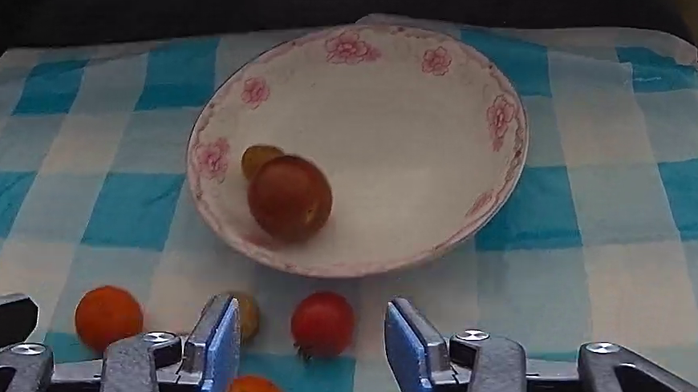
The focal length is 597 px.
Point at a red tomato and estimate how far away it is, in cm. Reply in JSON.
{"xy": [323, 324], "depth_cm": 25.4}
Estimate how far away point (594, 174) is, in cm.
30.5
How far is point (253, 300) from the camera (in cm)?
27.8
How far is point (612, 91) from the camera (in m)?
0.336
